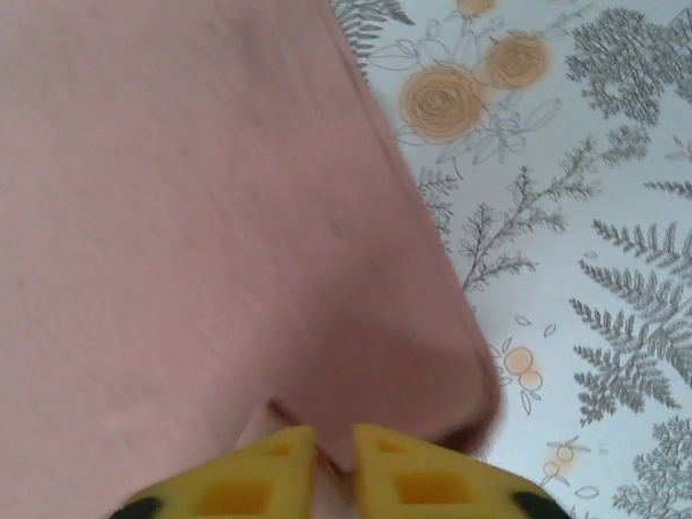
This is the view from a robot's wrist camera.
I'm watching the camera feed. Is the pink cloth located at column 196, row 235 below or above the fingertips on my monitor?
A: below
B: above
B: above
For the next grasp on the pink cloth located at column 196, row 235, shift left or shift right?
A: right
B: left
B: left
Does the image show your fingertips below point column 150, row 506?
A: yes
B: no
B: no
